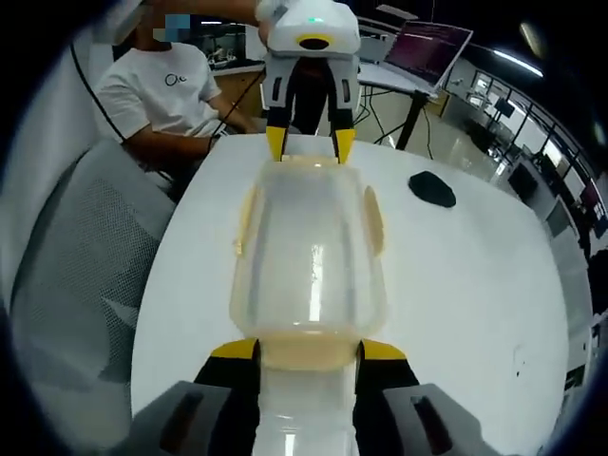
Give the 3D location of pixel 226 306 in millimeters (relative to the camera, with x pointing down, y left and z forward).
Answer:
(68, 84, 194)

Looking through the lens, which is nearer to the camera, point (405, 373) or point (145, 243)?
point (405, 373)

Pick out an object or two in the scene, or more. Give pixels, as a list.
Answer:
- white t-shirt (167, 91)
- grey mesh chair (82, 275)

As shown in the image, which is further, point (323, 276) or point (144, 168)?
point (144, 168)

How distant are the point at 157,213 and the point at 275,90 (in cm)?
23.4

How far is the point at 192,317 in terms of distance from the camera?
18.2 centimetres

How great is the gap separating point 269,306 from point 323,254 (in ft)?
0.242

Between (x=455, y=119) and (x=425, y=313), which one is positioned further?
(x=455, y=119)

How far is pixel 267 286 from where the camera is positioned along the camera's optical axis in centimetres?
18.2

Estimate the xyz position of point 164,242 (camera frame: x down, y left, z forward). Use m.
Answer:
(0.000, 0.193, 0.226)

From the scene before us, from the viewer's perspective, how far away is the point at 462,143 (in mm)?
2370

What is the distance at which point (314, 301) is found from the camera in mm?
178

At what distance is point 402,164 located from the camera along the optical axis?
35.7 centimetres

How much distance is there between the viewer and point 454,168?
0.395 meters

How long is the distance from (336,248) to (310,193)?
0.233 feet

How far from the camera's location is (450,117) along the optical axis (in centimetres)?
274.3

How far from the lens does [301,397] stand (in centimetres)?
15.1

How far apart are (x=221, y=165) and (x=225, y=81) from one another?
149.4 cm
